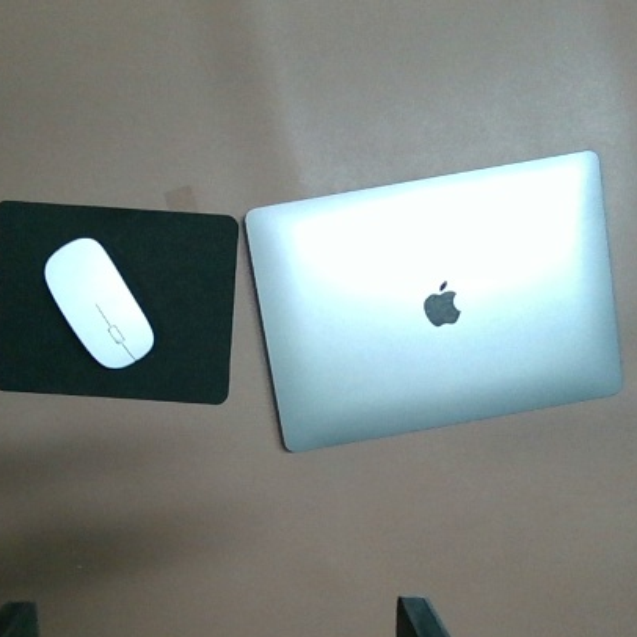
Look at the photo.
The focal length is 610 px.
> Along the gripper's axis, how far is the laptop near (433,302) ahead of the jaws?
That'd be 36.5 centimeters.
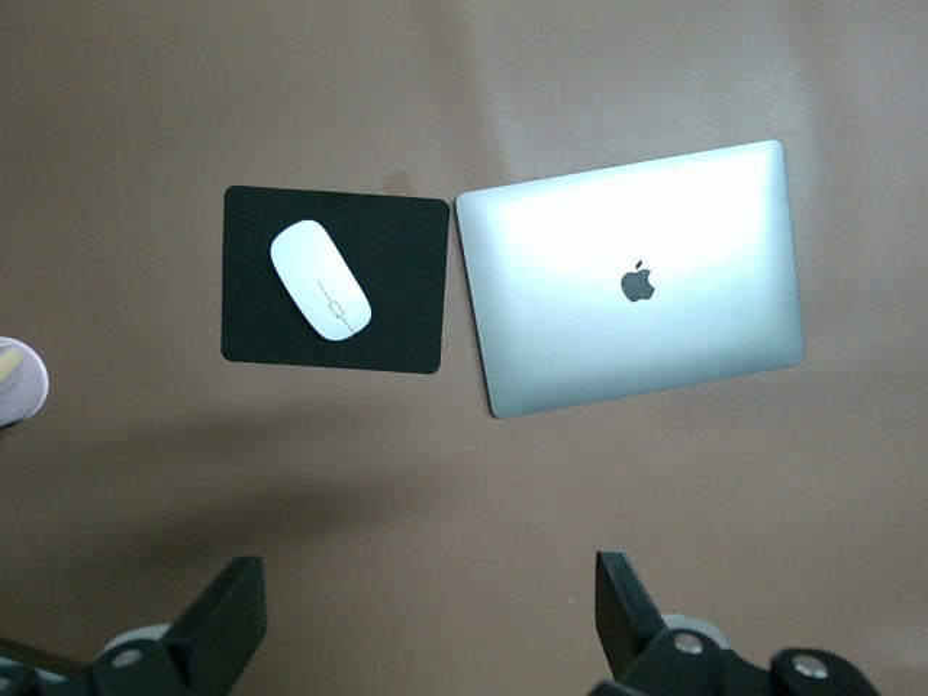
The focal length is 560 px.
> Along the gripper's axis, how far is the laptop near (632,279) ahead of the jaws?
That'd be 36.5 centimeters.
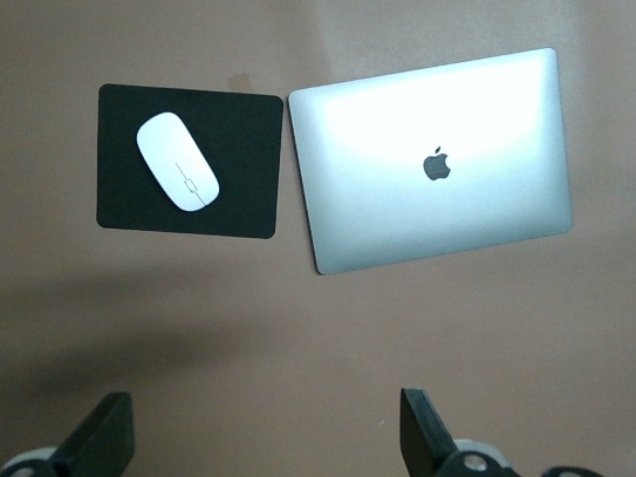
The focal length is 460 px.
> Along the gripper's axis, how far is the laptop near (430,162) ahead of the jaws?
That'd be 36.0 centimeters.
